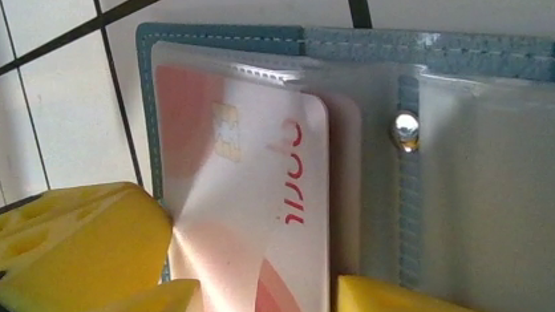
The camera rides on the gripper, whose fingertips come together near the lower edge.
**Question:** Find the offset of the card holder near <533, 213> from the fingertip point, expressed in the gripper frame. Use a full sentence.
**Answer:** For the jaws to reach the card holder near <533, 213>, they need to travel 0.036 m to the right, 0.028 m up and 0.009 m back.

